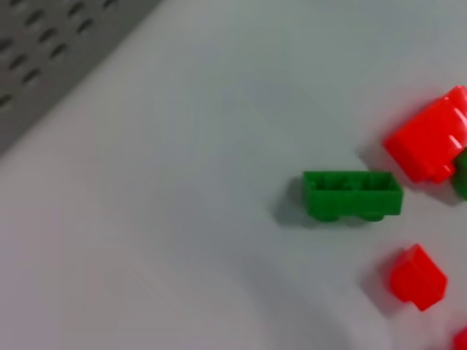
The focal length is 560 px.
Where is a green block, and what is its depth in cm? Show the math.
Position in the image: (351, 195)
Edges: (301, 196), (403, 196)
Size in pixels = 403 - 301 = 102 px
Physical size: about 3.3 cm
Depth = focal length * physical size / size in pixels = 560 * 3.3 / 102 = 18.1 cm
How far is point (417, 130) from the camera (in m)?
0.189
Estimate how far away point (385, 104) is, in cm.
20.5
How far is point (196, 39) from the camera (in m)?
0.202
